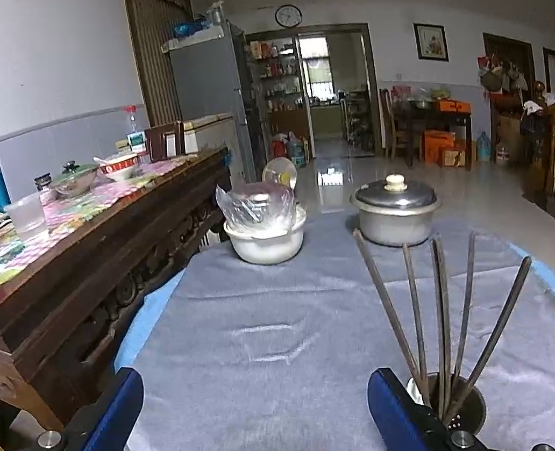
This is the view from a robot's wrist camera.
- What's the distance from my viewpoint to the dark wooden sideboard near column 49, row 269?
1) 1.369 m 2) 0.367 m 3) 0.709 m 4) 0.190 m
- 2
- Seen from the camera, which is farther off, pixel column 365, row 130 or the holder near column 458, row 407?
1) the holder near column 458, row 407 2) pixel column 365, row 130
- 2
- what depth is pixel column 146, row 329 at
1) 0.349 m 2) 1.152 m 3) 0.519 m 4) 0.774 m
- 3
